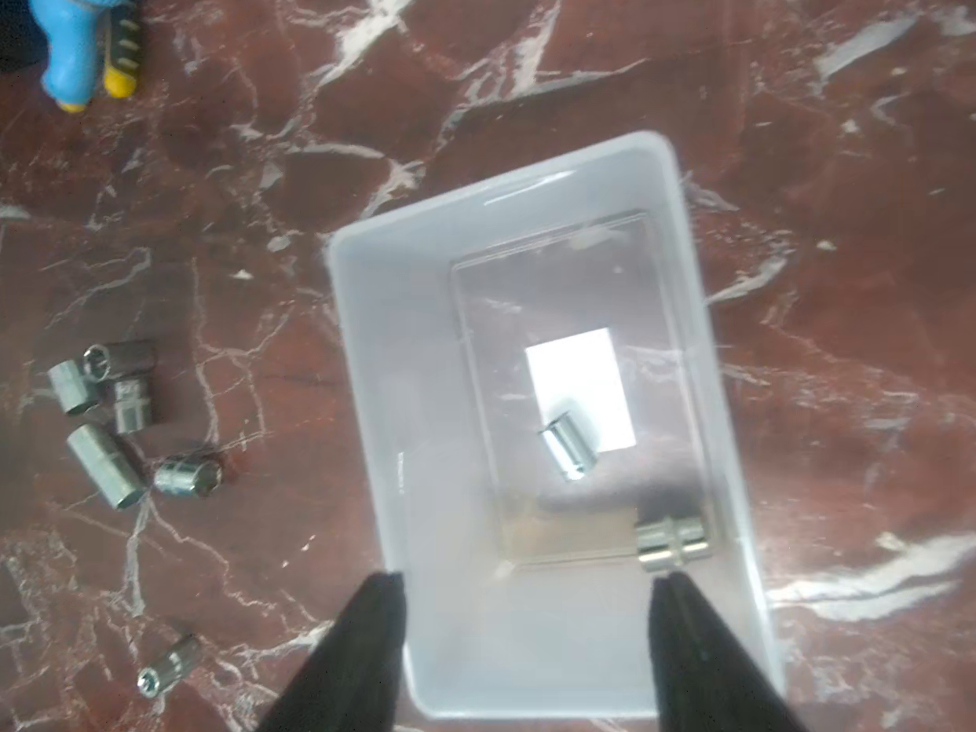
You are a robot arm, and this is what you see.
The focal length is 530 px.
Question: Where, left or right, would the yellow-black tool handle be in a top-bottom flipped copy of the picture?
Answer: left

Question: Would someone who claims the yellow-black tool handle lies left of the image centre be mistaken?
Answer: no

